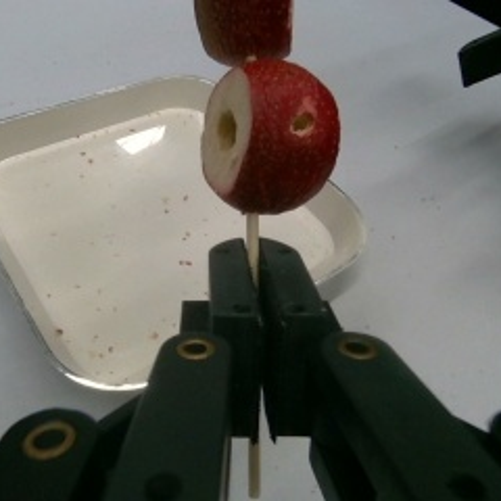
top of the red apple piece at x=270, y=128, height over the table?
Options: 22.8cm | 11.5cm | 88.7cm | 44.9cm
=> 11.5cm
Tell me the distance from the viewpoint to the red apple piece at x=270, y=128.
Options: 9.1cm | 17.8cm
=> 9.1cm
